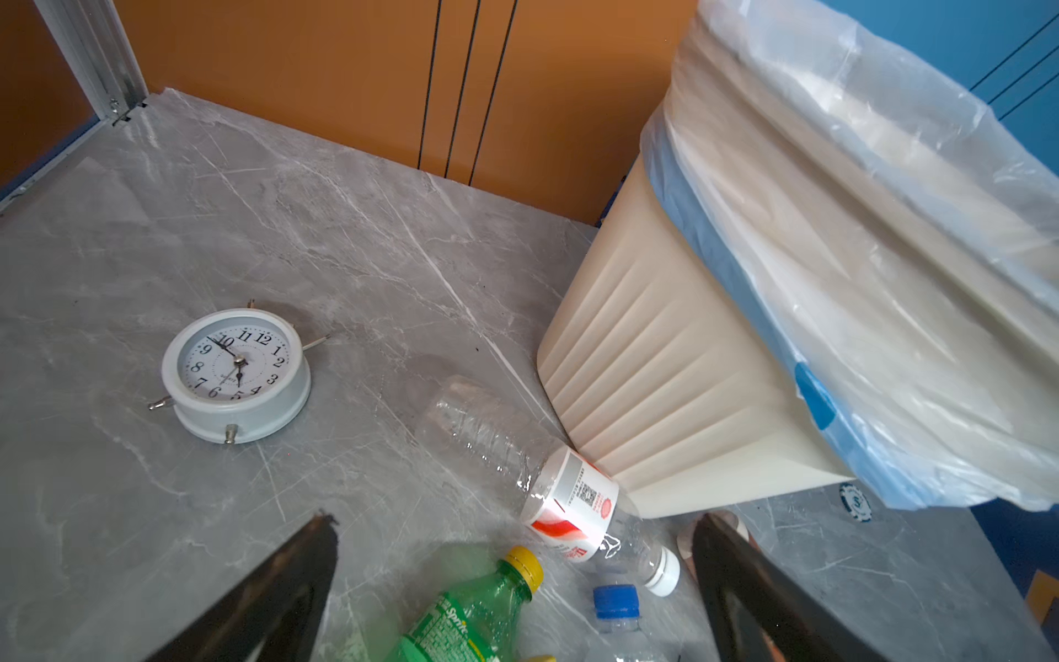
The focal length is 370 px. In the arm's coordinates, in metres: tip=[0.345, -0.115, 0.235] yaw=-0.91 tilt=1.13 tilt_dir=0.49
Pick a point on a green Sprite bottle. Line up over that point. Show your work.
Green Sprite bottle: pixel (465, 630)
Spot straight below the gripper: (407, 593)
Error right in the picture ≈ 0.031 m
Error up in the picture ≈ -0.019 m
Picture right, in the arm's axes = (cos(yaw), sin(yaw)) = (cos(-0.91), sin(-0.91)) = (0.614, -0.790)
Picture up, in the arm's axes = (-sin(yaw), cos(yaw)) = (0.790, 0.614)
Move = error right · picture right + error up · picture up = 0.031 · (0.614, -0.790) + (-0.019) · (0.790, 0.614) = (0.004, -0.036) m
Goal = tip + move = (0.345, -0.115) + (0.004, -0.036) = (0.349, -0.151) m
Distance to move = √(0.004² + (-0.036)²) = 0.036 m
Lined up already (within 0.02 m)? 0.036 ≥ 0.02, so no
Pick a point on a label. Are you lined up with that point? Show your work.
Label: pixel (571, 520)
Spot straight below the gripper: (407, 593)
Error right in the picture ≈ 0.102 m
Error up in the picture ≈ 0.038 m
Picture right, in the arm's axes = (cos(yaw), sin(yaw)) = (cos(-0.91), sin(-0.91)) = (0.614, -0.790)
Picture up, in the arm's axes = (-sin(yaw), cos(yaw)) = (0.790, 0.614)
Move = error right · picture right + error up · picture up = 0.102 · (0.614, -0.790) + 0.038 · (0.790, 0.614) = (0.093, -0.057) m
Goal = tip + move = (0.345, -0.115) + (0.093, -0.057) = (0.438, -0.172) m
Distance to move = √(0.093² + (-0.057)²) = 0.109 m
Lined up (within 0.02 m)? 0.109 ≥ 0.02, so no
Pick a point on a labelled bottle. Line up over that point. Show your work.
Labelled bottle: pixel (494, 447)
Spot straight below the gripper: (407, 593)
Error right in the picture ≈ 0.048 m
Error up in the picture ≈ 0.087 m
Picture right, in the arm's axes = (cos(yaw), sin(yaw)) = (cos(-0.91), sin(-0.91)) = (0.614, -0.790)
Picture up, in the arm's axes = (-sin(yaw), cos(yaw)) = (0.790, 0.614)
Move = error right · picture right + error up · picture up = 0.048 · (0.614, -0.790) + 0.087 · (0.790, 0.614) = (0.098, 0.015) m
Goal = tip + move = (0.345, -0.115) + (0.098, 0.015) = (0.443, -0.100) m
Distance to move = √(0.098² + 0.015²) = 0.099 m
Lined up already (within 0.02 m)? 0.099 ≥ 0.02, so no
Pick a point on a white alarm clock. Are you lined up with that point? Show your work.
White alarm clock: pixel (237, 380)
Spot straight below the gripper: (407, 593)
Error right in the picture ≈ -0.139 m
Error up in the picture ≈ 0.113 m
Picture right, in the arm's axes = (cos(yaw), sin(yaw)) = (cos(-0.91), sin(-0.91)) = (0.614, -0.790)
Picture up, in the arm's axes = (-sin(yaw), cos(yaw)) = (0.790, 0.614)
Move = error right · picture right + error up · picture up = -0.139 · (0.614, -0.790) + 0.113 · (0.790, 0.614) = (0.004, 0.179) m
Goal = tip + move = (0.345, -0.115) + (0.004, 0.179) = (0.349, 0.064) m
Distance to move = √(0.004² + 0.179²) = 0.179 m
Lined up (within 0.02 m)? 0.179 ≥ 0.02, so no
